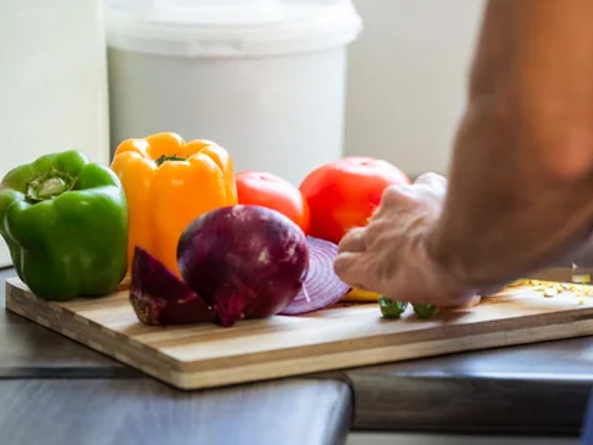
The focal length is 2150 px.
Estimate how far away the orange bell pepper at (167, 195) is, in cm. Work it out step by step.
Opposite edges: (175, 133), (175, 275)
True size ~ 9.7 cm
Size in pixels = 275 - 133 = 142 px
Distance from the camera = focal length * true size / size in pixels = 2150 * 9.7 / 142 = 146.9 cm
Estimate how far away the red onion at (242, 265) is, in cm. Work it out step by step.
Opposite edges: (177, 261), (309, 261)
True size ~ 8.4 cm
Size in pixels = 309 - 177 = 132 px
Distance from the camera = focal length * true size / size in pixels = 2150 * 8.4 / 132 = 136.8 cm
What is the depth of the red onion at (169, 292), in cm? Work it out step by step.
Opposite edges: (133, 251), (212, 321)
True size ~ 6.6 cm
Size in pixels = sqrt((212 - 133)**2 + (321 - 251)**2) = 106 px
Distance from the camera = focal length * true size / size in pixels = 2150 * 6.6 / 106 = 133.9 cm
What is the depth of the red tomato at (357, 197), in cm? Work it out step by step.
Opposite edges: (309, 234), (386, 161)
True size ~ 7.7 cm
Size in pixels = sqrt((386 - 309)**2 + (234 - 161)**2) = 106 px
Distance from the camera = focal length * true size / size in pixels = 2150 * 7.7 / 106 = 156.2 cm
